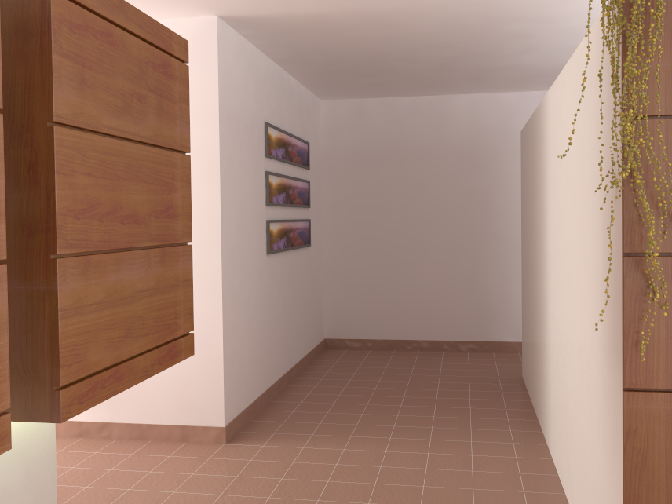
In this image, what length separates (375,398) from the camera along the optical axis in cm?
509

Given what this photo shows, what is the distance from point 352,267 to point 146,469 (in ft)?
11.8

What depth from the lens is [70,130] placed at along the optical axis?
184 centimetres

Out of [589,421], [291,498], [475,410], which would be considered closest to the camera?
[589,421]

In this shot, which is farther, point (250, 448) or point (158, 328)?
point (250, 448)

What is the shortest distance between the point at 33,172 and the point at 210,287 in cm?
234

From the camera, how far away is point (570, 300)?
121 inches

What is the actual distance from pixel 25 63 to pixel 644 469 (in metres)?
2.06

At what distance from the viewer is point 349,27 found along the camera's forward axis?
14.0ft

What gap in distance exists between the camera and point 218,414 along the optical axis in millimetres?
4124

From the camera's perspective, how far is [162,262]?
94.7 inches

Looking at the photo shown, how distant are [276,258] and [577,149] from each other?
2.86 meters

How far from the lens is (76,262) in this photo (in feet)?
6.15

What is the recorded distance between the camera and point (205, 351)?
162 inches

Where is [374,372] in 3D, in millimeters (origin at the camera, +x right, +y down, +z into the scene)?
(331, 1023, 5938)

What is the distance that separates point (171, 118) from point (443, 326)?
4817 mm

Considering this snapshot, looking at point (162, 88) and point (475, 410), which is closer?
point (162, 88)

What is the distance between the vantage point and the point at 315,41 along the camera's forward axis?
4613 millimetres

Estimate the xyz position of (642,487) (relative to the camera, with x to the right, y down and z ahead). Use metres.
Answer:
(0.91, 0.70, 2.07)

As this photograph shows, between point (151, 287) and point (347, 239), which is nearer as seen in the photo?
point (151, 287)

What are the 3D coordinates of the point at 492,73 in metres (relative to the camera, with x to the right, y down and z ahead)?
(1.30, -1.48, 5.73)

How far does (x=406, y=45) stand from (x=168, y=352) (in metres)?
3.09

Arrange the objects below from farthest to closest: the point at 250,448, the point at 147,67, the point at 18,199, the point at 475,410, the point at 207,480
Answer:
1. the point at 475,410
2. the point at 250,448
3. the point at 207,480
4. the point at 147,67
5. the point at 18,199
